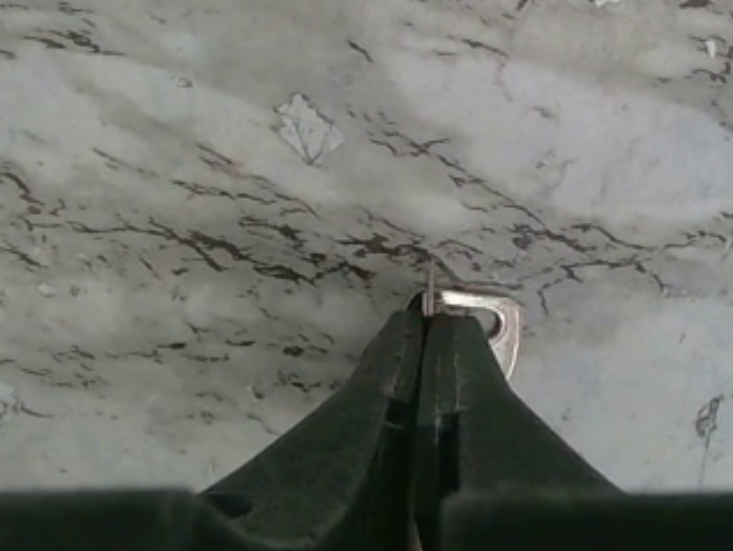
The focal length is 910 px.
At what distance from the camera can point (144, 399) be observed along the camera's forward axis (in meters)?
0.162

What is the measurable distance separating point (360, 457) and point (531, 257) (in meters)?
0.082

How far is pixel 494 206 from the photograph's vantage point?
0.158 meters

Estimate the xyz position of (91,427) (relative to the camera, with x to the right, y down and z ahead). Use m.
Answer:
(-0.046, 0.026, 0.162)

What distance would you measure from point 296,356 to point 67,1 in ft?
0.224

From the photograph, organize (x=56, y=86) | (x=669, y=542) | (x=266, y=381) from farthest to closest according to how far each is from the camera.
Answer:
(x=266, y=381) > (x=56, y=86) > (x=669, y=542)

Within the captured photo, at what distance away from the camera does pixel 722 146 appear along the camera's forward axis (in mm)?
160

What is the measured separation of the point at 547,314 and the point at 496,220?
21mm

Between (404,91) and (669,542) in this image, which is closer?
(669,542)

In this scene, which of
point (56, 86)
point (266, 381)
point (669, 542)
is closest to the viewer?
point (669, 542)

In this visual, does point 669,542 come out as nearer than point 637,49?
Yes

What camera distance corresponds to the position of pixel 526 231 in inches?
6.32

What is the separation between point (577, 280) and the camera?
0.541 ft

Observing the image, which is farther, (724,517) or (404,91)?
(404,91)

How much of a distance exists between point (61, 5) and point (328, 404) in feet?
0.252

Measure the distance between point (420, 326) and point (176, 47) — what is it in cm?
5.8

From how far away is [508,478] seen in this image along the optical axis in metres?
0.082

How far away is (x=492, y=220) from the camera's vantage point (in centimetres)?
15.9

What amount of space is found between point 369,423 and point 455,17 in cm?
7.7

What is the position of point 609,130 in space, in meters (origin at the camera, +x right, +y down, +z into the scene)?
(0.043, -0.026, 0.157)

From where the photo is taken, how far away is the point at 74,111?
0.145m

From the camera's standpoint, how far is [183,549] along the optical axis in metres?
0.035

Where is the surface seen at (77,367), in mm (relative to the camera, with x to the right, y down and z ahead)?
(-48, 15, 158)
